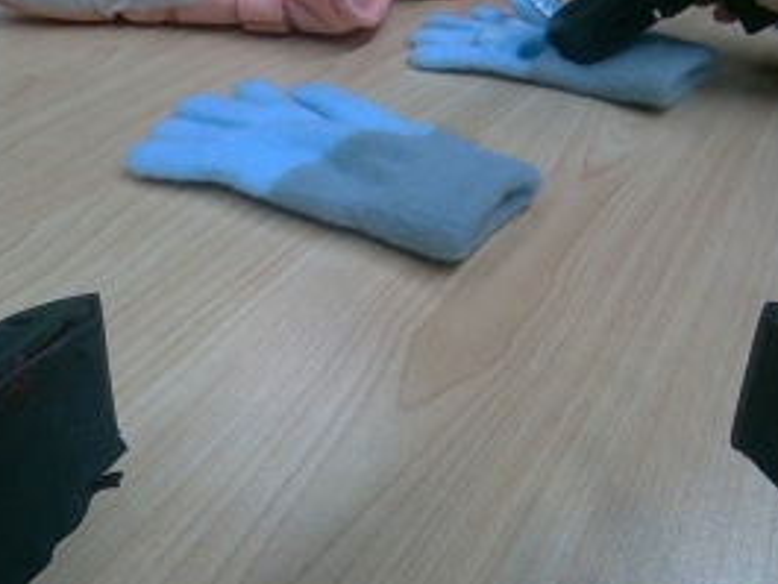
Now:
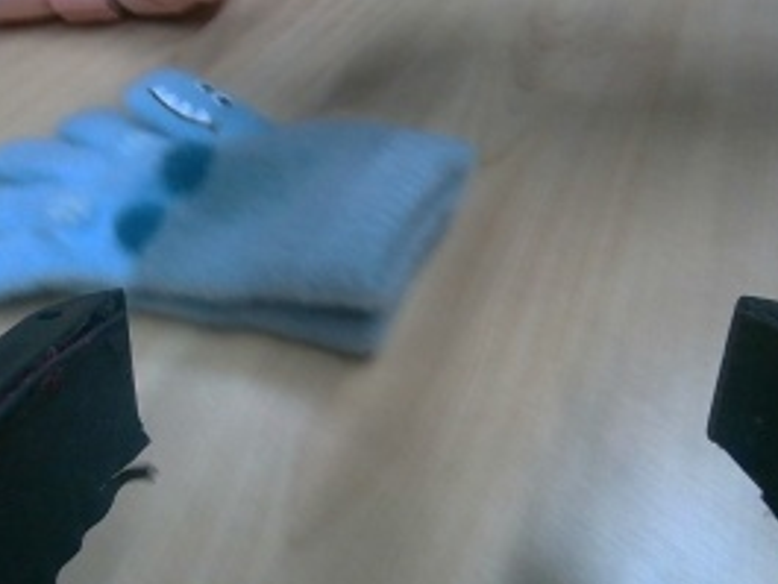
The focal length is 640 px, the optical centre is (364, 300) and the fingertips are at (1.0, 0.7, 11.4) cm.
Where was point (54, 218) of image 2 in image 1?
[220, 143]
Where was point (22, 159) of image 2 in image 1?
[202, 106]
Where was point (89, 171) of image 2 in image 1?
[256, 119]
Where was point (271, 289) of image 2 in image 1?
[368, 226]
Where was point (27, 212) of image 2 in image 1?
[201, 136]
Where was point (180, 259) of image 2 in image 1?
[307, 188]
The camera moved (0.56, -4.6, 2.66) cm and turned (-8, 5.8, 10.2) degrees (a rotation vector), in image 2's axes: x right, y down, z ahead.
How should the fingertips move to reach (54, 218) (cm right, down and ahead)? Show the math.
Match in image 1: (220, 143)
Lens distortion: small
Corrected for the turn = (220, 143) rotated by (8, -5.8, -10.2) degrees = (106, 75)
Disparity in y = 75 - 218 = -143 px
Pixels from centre = 75 - 300 = -225 px
Depth = (focal length * move down - pixels from centre * move ahead) / disparity = (640 * (-4.6) - (-225) * 2.66) / (-143) = (-2944 - (-598.5)) / (-143) = -2345.5 / (-143) = 16.4 cm
Right of the camera = (x - centre x) * depth / focal length = (54 - 364) * 16.4 / 640 = -7.9 cm
Down from the camera = (y - centre y) * depth / focal length = (218 - 300) * 16.4 / 640 = -2.1 cm
From the fingertips = (right, down, depth) - fingertips = (-7.9, -2.1, 16.4) - (1.0, 0.7, 11.4) = (-8.9, -2.8, 5.0) cm
Between the fingers? no
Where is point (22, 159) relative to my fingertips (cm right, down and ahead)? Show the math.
Match in image 1: (202, 106)
Lens distortion: small
Corrected for the turn = (202, 106) rotated by (8, -5.8, -10.2) degrees = (77, 36)
Disparity in y = 36 - 159 = -123 px
Pixels from centre = 36 - 300 = -264 px
Depth = (focal length * move down - pixels from centre * move ahead) / disparity = (640 * (-4.6) - (-264) * 2.66) / (-123) = (-2944 - (-702.24)) / (-123) = -2241.76 / (-123) = 18.2 cm
Right of the camera = (x - centre x) * depth / focal length = (22 - 364) * 18.2 / 640 = -9.7 cm
Down from the camera = (y - centre y) * depth / focal length = (159 - 300) * 18.2 / 640 = -4.0 cm
From the fingertips = (right, down, depth) - fingertips = (-9.7, -4.0, 18.2) - (1.0, 0.7, 11.4) = (-10.7, -4.7, 6.8) cm
Between the fingers? no
